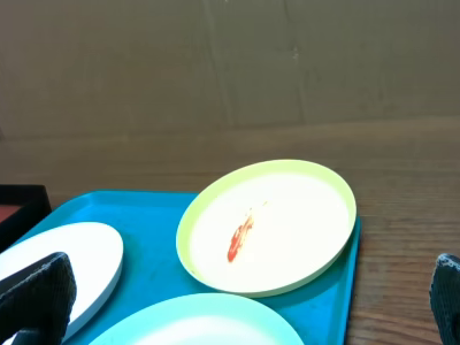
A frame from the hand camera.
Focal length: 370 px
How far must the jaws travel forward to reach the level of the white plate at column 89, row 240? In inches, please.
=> 10.7 in
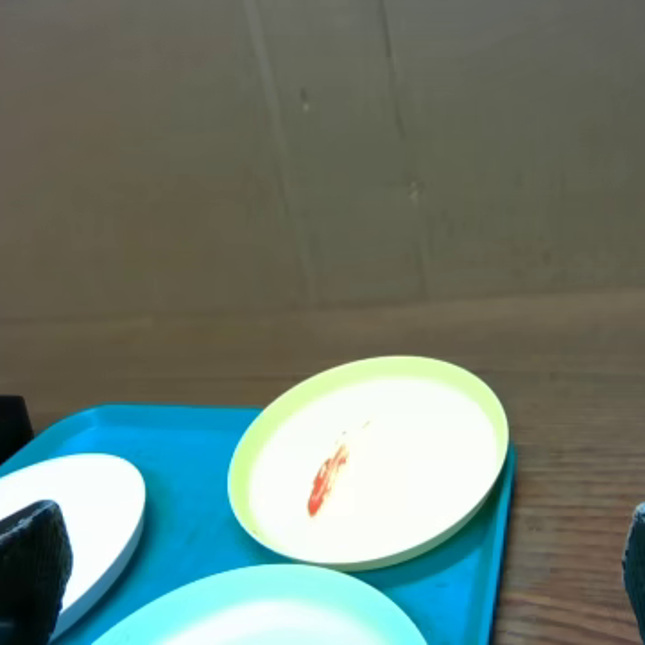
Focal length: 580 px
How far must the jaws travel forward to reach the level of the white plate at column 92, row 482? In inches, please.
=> 10.7 in
